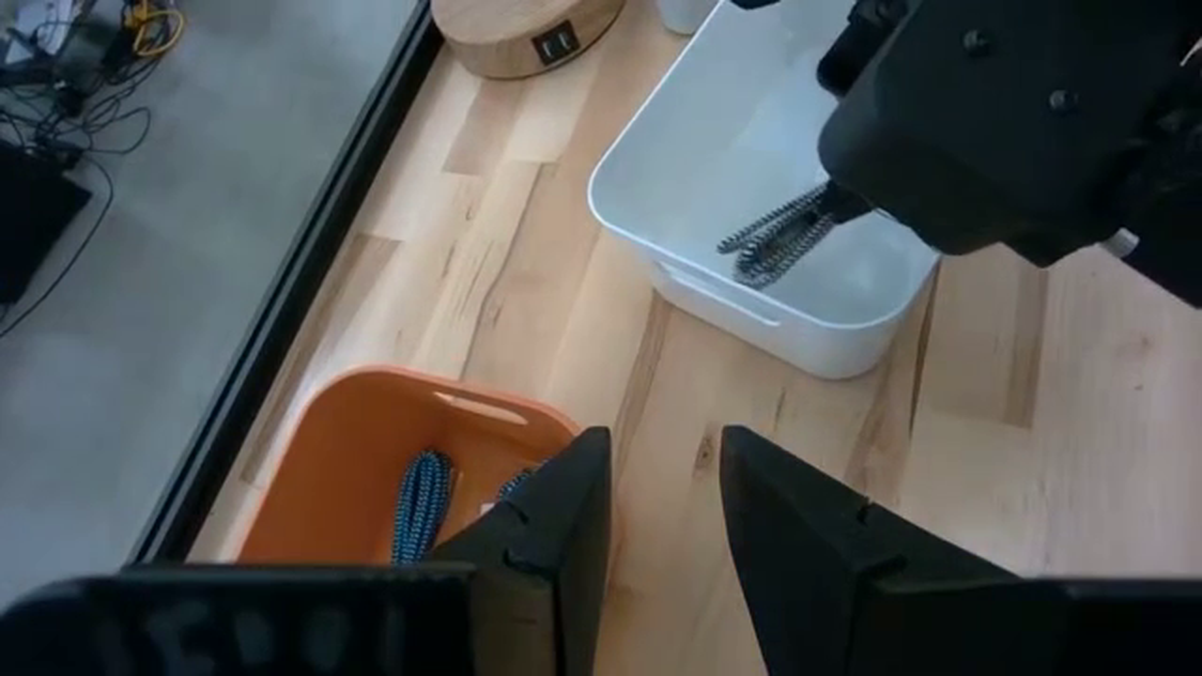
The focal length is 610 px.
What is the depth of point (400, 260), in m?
0.389
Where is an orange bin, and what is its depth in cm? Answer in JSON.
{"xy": [389, 412], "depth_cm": 28.9}
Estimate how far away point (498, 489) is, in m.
0.302
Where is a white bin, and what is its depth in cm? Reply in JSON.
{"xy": [710, 158], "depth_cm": 32.4}
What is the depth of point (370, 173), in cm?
42.2
